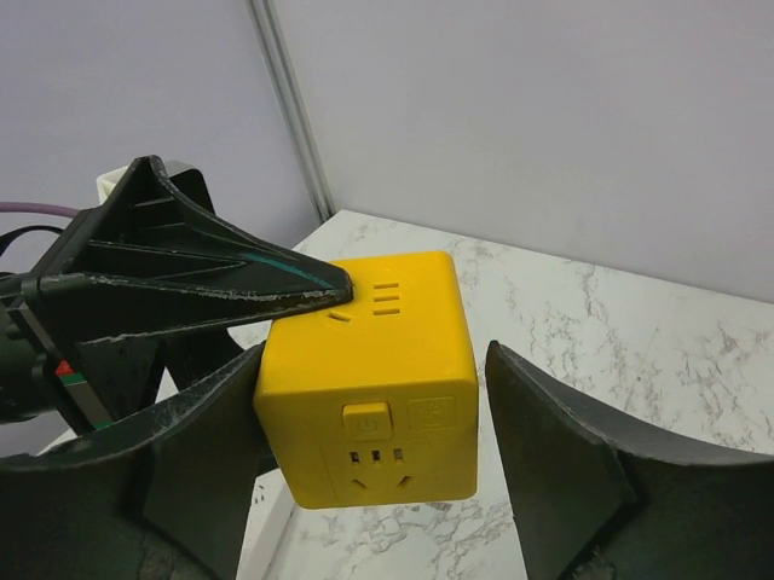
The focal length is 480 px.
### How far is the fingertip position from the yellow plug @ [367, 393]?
about 1.2 inches

